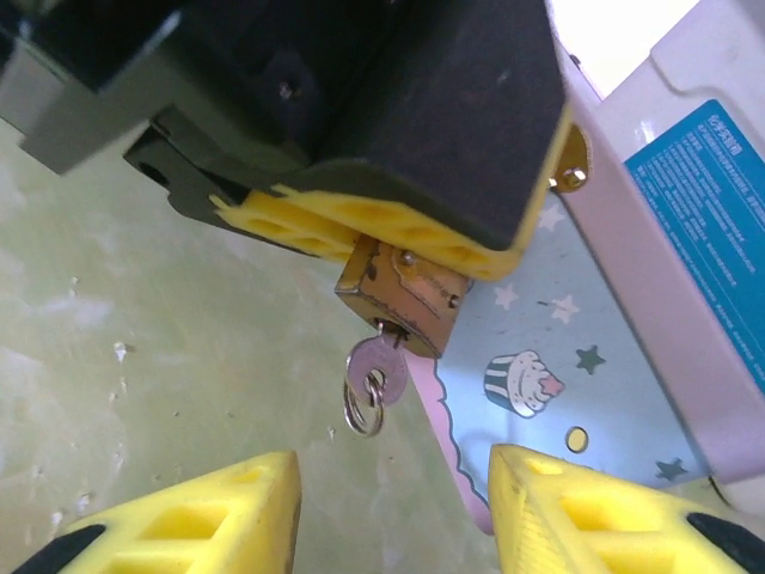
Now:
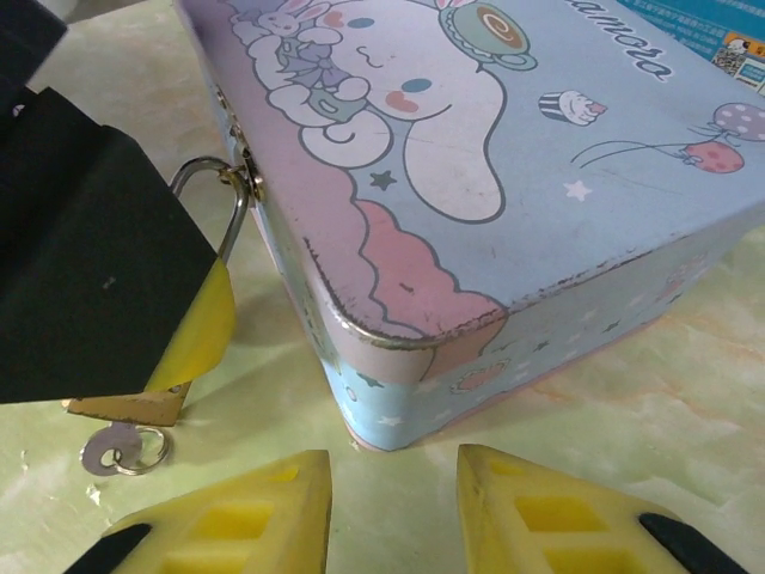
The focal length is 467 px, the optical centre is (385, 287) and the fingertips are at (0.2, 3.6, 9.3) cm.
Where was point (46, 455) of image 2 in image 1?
[92, 293]
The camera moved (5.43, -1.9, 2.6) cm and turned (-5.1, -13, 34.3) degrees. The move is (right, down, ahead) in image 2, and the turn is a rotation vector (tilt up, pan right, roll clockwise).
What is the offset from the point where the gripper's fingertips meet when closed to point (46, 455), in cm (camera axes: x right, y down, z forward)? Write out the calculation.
In image 1: (92, 293)
Lens distortion: small
Corrected for the turn = (92, 293) rotated by (5.1, 13, -34.3) degrees = (256, 373)
Disparity in x = 256 - 46 = 210 px
Pixels from centre = 256 - 385 = -129 px
Depth = (focal length * move right - pixels from centre * move ahead) / disparity = (467 * 5.43 - (-129) * 2.6) / 210 = (2535.81 - (-335.4)) / 210 = 2871.21 / 210 = 13.7 cm
Right of the camera ≈ -10.1 cm
Down from the camera ≈ 5.0 cm
Offset = (right, down, depth) - fingertips = (-10.1, 5.0, 13.7) - (0.2, 3.6, 9.3) = (-10.3, 1.4, 4.4) cm
Between the fingers? no
